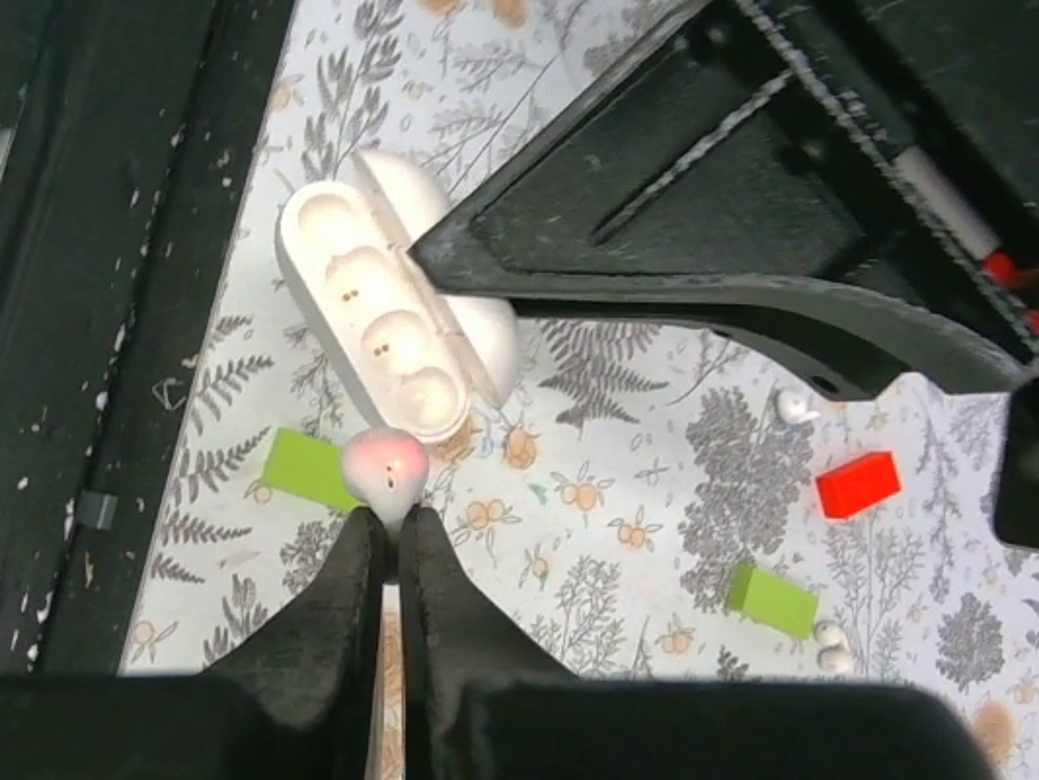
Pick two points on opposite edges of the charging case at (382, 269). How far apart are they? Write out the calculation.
True span ≈ 6.3 cm
Edges: (330, 180), (467, 416)
Span in the image = √((467 - 330)² + (416 - 180)²) = 273 px
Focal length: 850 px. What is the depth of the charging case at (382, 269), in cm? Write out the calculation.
Depth = focal length · true span / span in the image = 850 · 6.3 / 273 = 19.6 cm
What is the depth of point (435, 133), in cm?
40.0
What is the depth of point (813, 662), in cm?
46.8
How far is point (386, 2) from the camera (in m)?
0.40
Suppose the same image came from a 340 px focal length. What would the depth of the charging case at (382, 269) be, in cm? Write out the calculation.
Depth = focal length · true span / span in the image = 340 · 6.3 / 273 = 7.8 cm
